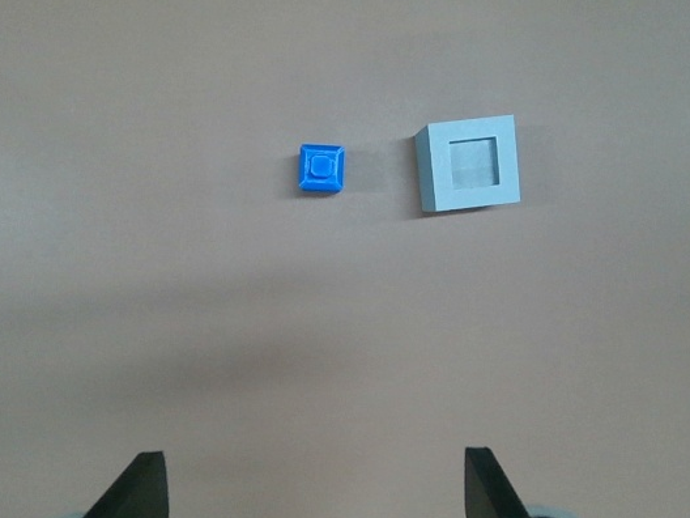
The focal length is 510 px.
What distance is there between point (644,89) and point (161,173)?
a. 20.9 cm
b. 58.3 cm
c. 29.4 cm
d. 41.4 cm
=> b
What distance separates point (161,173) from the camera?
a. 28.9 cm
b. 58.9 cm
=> b
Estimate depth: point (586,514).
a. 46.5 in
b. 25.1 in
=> b
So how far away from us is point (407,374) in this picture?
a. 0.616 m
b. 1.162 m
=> a
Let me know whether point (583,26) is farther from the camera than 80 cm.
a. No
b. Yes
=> a
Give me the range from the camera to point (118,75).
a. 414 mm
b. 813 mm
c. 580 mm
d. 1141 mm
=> c
